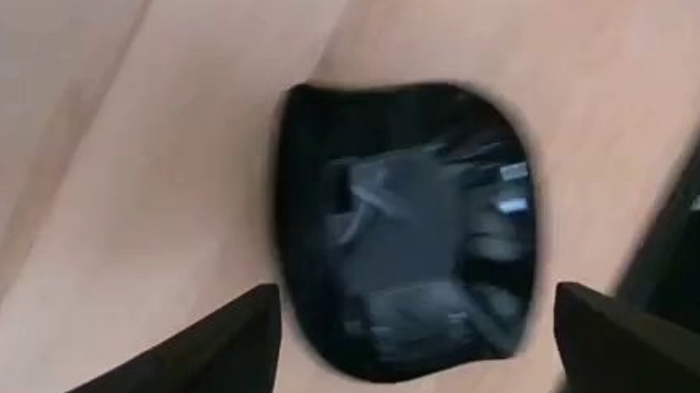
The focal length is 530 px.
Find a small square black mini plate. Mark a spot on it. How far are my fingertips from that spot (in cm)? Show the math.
Where the fingertips would meet: pixel (423, 311), depth: about 11.0 cm
Small square black mini plate: pixel (403, 223), depth: about 14.9 cm
Forward = object depth - fingertip depth = 14.9 - 11.0 = 3.9 cm
Right of the fingertips: about -0.2 cm
Down from the fingertips: about -1.8 cm
Straight-line distance = sqrt(forward^2 + right^2 + down^2) = sqrt(3.9^2 + (-0.2)^2 + (-1.8)^2) = 4.3 cm
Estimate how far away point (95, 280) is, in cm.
14.5
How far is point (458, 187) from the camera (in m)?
0.153
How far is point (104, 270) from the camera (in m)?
0.146
